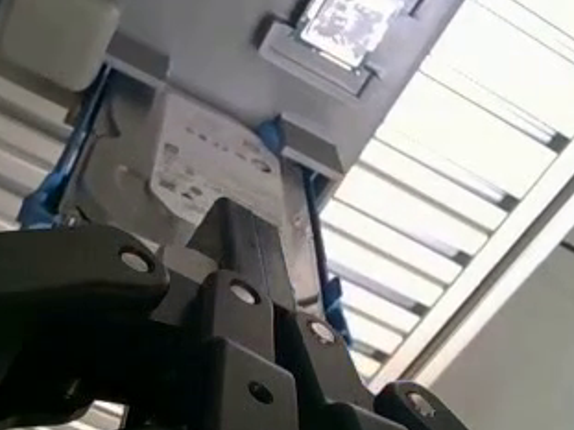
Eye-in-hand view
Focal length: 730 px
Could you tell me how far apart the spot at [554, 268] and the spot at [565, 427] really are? 38.8 centimetres or so.
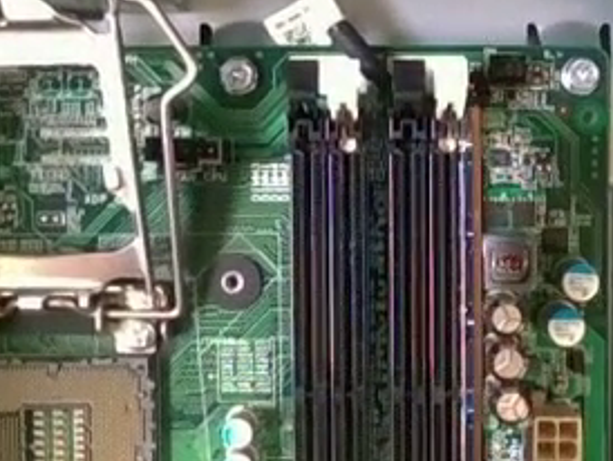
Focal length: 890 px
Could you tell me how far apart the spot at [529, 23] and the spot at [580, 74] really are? 1.9 centimetres or so.
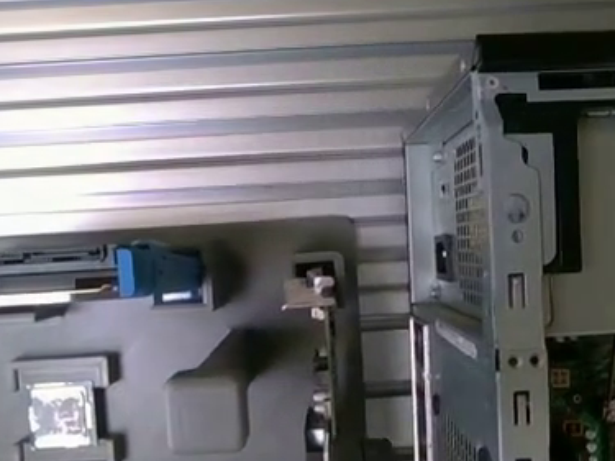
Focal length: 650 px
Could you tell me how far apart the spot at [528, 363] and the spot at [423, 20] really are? 24.2 centimetres or so.
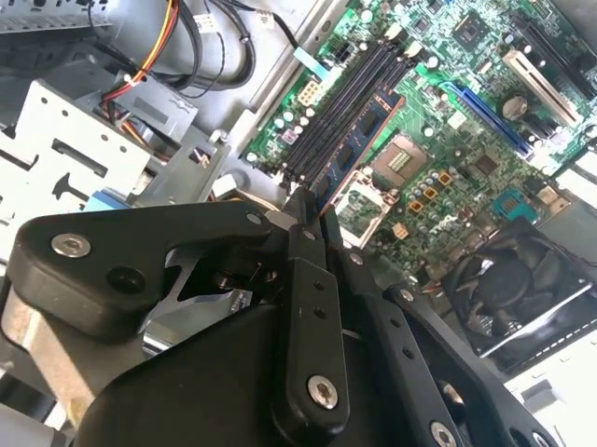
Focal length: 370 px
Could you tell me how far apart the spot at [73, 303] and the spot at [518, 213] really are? 36.8 centimetres or so.
